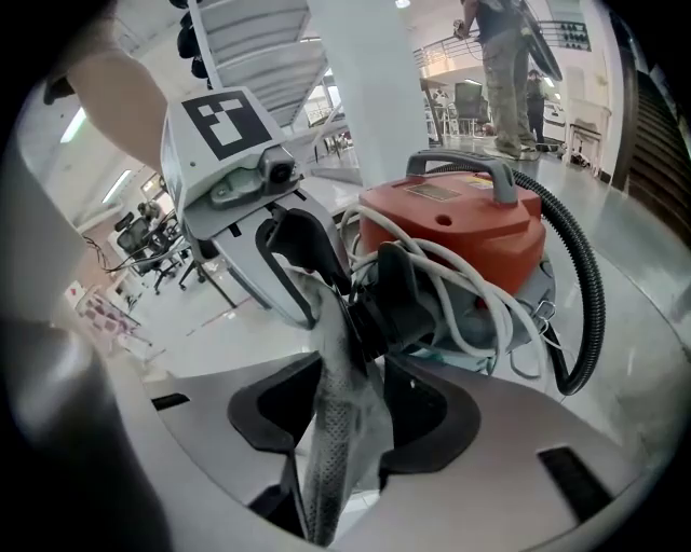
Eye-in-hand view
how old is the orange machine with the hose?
can't tell from a photo
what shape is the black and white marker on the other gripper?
roughly square
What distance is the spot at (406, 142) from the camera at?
0.517 m
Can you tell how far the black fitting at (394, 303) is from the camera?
0.118 m
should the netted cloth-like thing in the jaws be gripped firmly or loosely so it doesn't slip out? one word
firmly
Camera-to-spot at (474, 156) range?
0.119 m
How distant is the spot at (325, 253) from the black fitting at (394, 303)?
0.080 m
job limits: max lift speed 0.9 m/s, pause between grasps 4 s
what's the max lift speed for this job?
0.9 m/s
